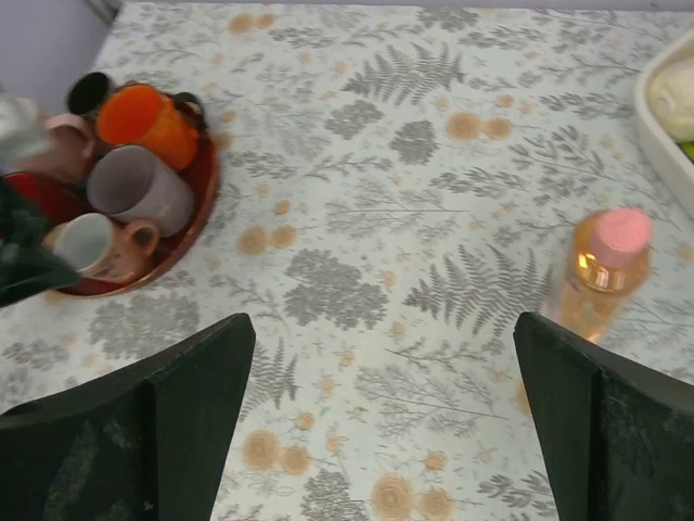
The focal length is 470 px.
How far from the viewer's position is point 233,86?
67.5 centimetres

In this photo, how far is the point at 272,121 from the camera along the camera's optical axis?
634 mm

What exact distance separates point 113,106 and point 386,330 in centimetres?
43.3

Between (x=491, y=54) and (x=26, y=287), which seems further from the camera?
(x=491, y=54)

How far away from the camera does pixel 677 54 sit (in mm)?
420

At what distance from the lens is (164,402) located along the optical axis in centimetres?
9.5

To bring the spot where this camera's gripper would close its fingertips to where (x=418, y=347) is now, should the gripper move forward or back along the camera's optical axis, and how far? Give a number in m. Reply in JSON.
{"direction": "forward", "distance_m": 0.333}

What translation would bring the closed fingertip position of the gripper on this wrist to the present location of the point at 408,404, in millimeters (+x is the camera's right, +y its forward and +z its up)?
(50, 318, -124)

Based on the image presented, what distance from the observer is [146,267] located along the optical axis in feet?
1.929

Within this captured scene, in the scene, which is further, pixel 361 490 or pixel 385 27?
pixel 385 27

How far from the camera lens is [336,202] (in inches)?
22.26

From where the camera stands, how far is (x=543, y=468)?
0.412 metres

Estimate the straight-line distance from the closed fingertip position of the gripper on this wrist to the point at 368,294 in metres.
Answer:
0.368

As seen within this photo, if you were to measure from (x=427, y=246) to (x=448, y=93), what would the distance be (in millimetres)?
201

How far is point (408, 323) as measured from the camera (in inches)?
19.39

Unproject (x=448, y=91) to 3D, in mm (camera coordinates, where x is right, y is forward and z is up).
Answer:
(125, 571, 208)

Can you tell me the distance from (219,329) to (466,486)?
38.3cm

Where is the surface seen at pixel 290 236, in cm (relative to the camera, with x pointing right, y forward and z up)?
(-6.7, 56.9, 2.9)

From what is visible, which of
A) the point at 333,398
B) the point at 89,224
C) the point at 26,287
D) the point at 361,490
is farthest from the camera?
the point at 89,224

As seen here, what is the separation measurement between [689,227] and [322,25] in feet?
1.737

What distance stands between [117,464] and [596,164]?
52.9cm

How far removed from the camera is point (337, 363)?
1.647ft

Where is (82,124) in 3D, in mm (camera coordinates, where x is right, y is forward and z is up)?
(-324, 605, 168)

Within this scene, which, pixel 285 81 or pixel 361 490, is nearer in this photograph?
pixel 361 490

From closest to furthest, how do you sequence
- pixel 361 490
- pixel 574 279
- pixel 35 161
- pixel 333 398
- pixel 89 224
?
pixel 574 279, pixel 361 490, pixel 333 398, pixel 89 224, pixel 35 161

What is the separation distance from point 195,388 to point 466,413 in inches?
15.33

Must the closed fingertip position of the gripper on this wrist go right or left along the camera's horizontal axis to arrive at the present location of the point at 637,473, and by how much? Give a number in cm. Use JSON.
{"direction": "right", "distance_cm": 3.7}
